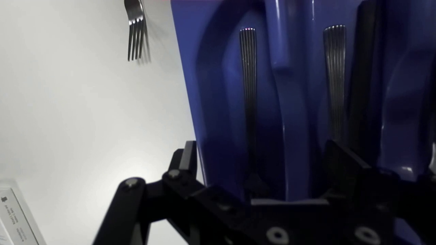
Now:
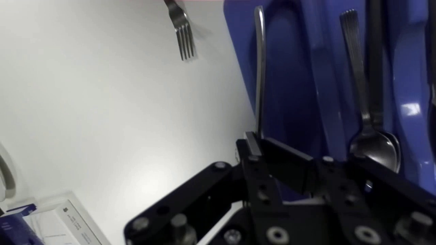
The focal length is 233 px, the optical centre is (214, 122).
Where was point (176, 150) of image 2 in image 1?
[119, 162]
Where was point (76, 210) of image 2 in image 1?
[17, 201]
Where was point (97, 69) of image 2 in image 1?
[47, 52]
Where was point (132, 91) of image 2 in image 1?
[80, 84]
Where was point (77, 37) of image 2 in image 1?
[31, 12]
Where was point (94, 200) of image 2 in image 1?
[35, 195]
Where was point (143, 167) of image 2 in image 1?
[84, 172]
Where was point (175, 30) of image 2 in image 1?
[130, 22]
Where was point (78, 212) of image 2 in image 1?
[19, 203]
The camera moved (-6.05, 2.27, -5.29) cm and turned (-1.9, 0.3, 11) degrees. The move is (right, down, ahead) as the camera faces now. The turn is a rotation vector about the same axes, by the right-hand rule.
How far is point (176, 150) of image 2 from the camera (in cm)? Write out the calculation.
Match in image 1: (119, 162)
Lens distortion: small
With the camera's turn undone = (119, 162) rotated by (1.9, -0.3, -11) degrees = (127, 172)
Disparity in x = 127 - 176 = -49 px
Pixels from centre = 127 - 214 = -87 px
Depth = (focal length · move right - pixels from centre · move ahead) / disparity = (233 · (-6.05) - (-87) · (-5.29)) / (-49) = (-1409.65 - 460.23) / (-49) = -1869.88 / (-49) = 38.2 cm
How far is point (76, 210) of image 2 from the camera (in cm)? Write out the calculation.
Match in image 1: (17, 201)
Lens distortion: small
With the camera's turn undone = (17, 201) rotated by (1.9, -0.3, -11) degrees = (35, 229)
Disparity in x = 35 - 76 = -41 px
Pixels from centre = 35 - 214 = -179 px
Depth = (focal length · move right - pixels from centre · move ahead) / disparity = (233 · (-6.05) - (-179) · (-5.29)) / (-41) = (-1409.65 - 946.91) / (-41) = -2356.56 / (-41) = 57.5 cm
